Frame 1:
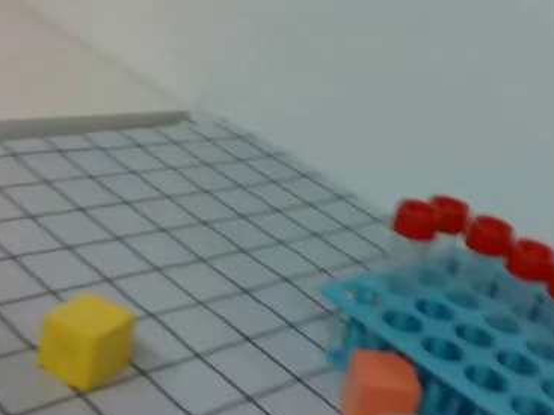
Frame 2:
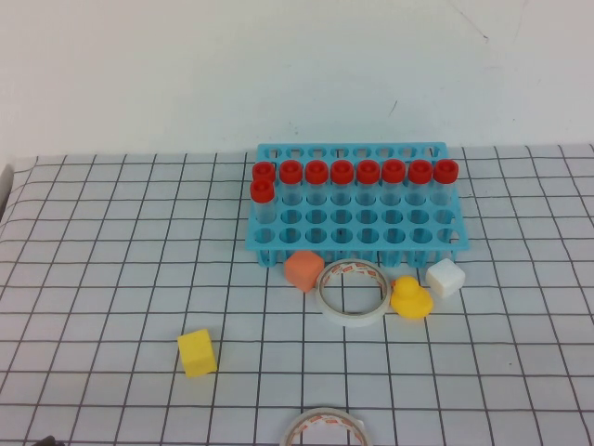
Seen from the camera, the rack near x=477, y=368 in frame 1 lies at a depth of 0.43 m.
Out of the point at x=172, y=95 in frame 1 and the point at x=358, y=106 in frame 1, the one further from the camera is the point at x=172, y=95 in frame 1.
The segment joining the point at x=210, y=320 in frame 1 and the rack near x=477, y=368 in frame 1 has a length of 0.15 m.
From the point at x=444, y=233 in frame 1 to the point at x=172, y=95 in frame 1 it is 0.42 m.
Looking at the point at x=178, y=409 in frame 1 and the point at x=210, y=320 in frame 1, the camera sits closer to the point at x=178, y=409 in frame 1.
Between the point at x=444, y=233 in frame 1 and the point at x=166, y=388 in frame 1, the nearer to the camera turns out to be the point at x=166, y=388 in frame 1.
